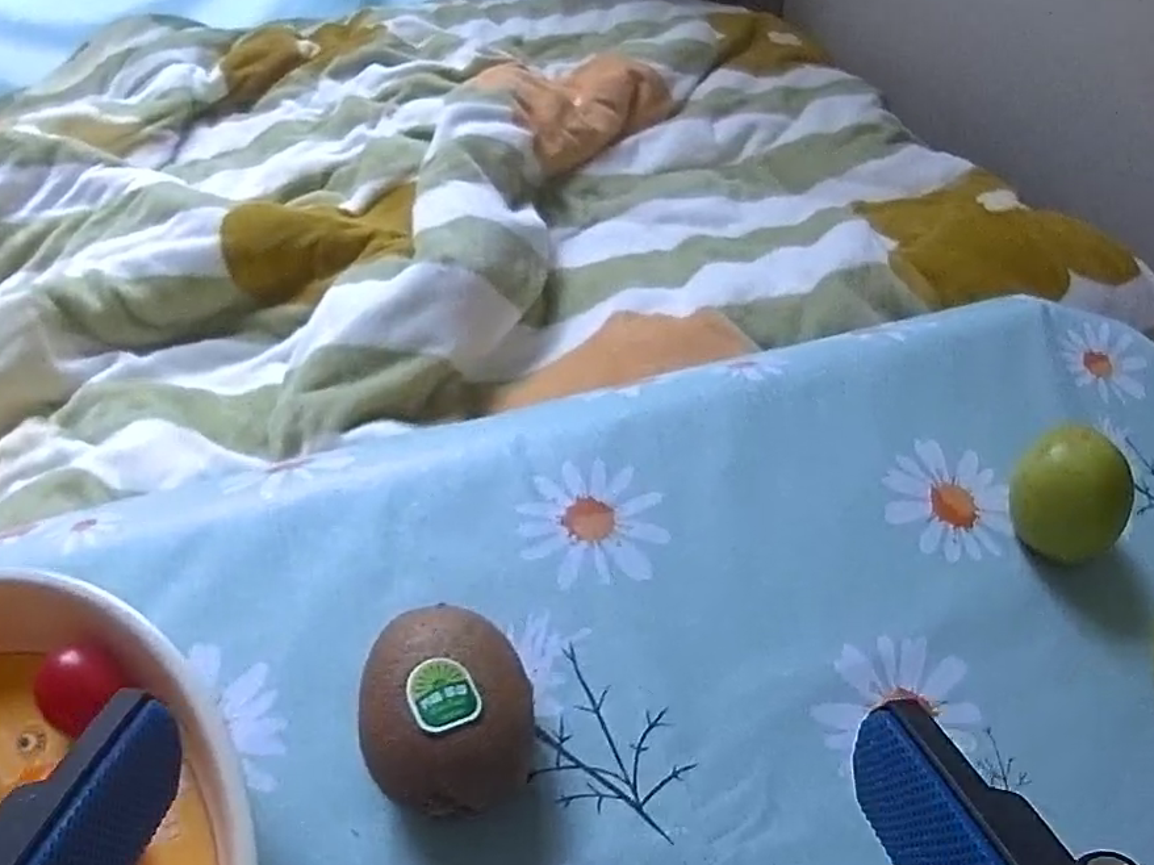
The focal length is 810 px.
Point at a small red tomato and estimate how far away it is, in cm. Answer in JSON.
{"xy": [70, 688], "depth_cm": 21.0}
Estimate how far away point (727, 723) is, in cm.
23.9
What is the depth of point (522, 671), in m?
0.230
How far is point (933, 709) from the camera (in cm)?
23.8
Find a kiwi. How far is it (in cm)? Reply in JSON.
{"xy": [450, 735], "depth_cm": 20.3}
